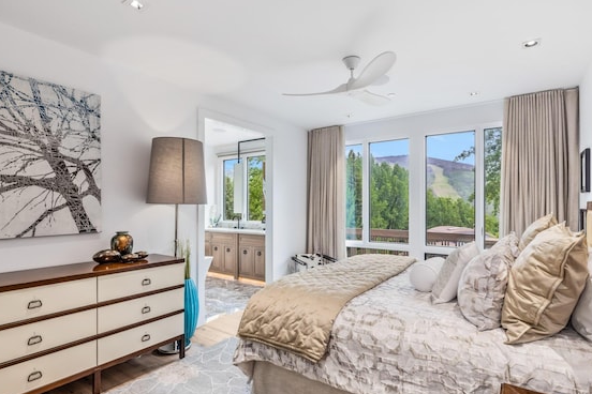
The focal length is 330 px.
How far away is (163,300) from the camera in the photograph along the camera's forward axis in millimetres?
2739

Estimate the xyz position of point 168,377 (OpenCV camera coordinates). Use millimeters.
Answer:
(-961, 1375, 2567)

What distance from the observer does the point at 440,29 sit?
7.52 feet

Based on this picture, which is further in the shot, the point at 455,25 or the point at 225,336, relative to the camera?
the point at 225,336

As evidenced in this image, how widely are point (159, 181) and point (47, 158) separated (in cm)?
77

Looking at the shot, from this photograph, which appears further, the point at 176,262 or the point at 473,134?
the point at 473,134

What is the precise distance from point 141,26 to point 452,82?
111 inches

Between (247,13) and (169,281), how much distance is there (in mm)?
2105

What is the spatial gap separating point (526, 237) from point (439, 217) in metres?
2.03

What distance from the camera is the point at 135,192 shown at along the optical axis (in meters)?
3.13

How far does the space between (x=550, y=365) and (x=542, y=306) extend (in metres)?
0.23

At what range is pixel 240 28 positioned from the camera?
2366 millimetres

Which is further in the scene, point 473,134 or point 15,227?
point 473,134

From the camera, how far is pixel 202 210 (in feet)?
12.1

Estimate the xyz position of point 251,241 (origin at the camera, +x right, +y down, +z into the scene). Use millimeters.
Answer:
(-743, 757, 5685)

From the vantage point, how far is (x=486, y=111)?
3959mm

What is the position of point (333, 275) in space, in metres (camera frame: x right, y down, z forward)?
(0.28, 0.60, 2.49)

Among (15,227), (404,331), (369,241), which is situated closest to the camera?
(404,331)

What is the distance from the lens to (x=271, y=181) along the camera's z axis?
478cm

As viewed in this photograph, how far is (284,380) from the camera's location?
202cm

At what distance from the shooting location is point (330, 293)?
2038 mm

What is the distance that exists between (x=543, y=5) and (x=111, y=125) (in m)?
3.32

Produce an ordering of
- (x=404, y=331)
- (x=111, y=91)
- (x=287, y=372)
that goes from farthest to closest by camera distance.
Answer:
(x=111, y=91)
(x=287, y=372)
(x=404, y=331)
